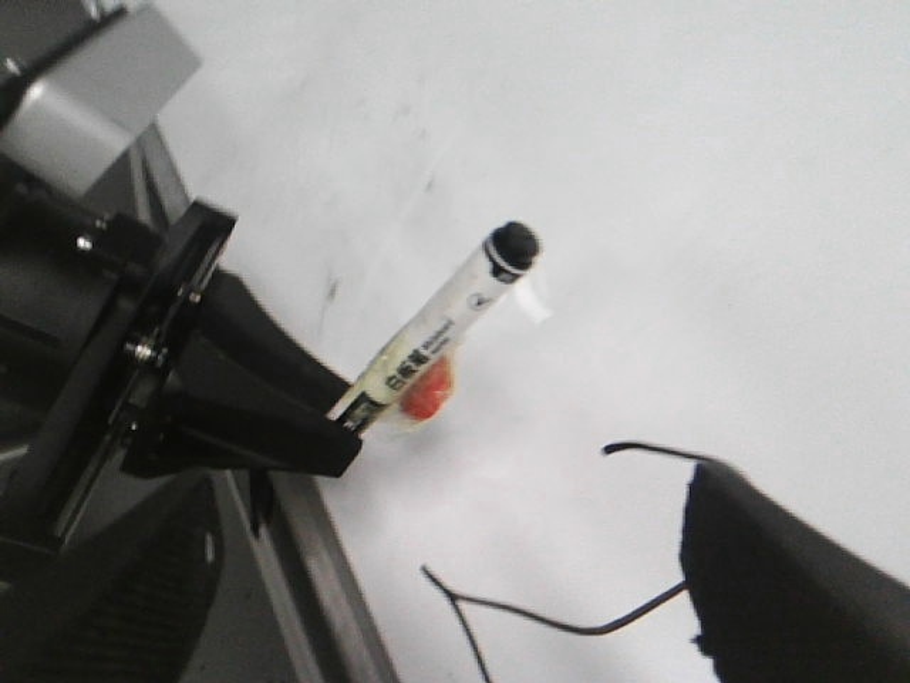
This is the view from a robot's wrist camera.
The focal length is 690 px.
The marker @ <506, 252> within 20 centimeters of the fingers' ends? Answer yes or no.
yes
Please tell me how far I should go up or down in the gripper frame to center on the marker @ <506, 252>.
up 2.4 centimeters
